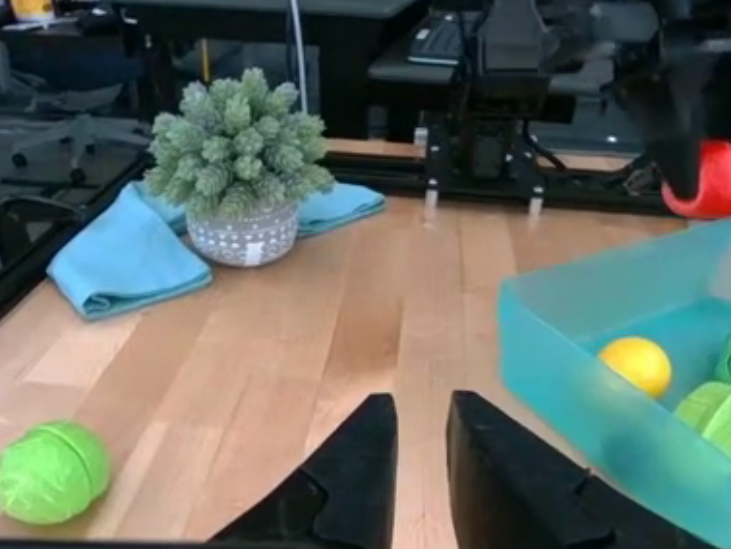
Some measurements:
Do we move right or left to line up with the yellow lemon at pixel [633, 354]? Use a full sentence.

For alignment with the yellow lemon at pixel [633, 354], the direction of travel is right.

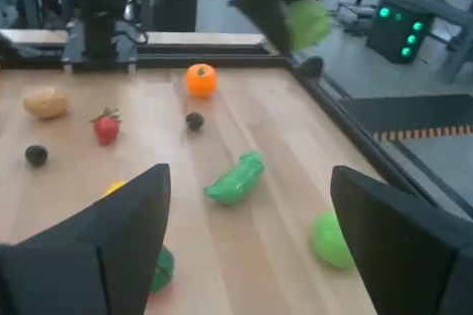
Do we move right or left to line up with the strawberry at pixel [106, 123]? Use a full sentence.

For alignment with the strawberry at pixel [106, 123], the direction of travel is left.

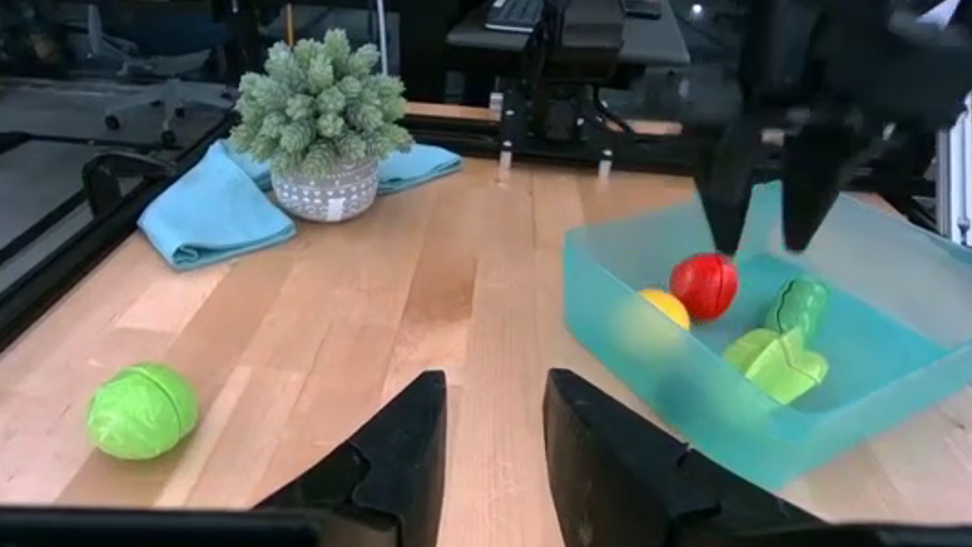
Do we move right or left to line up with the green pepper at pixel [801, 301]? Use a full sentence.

For alignment with the green pepper at pixel [801, 301], the direction of travel is right.

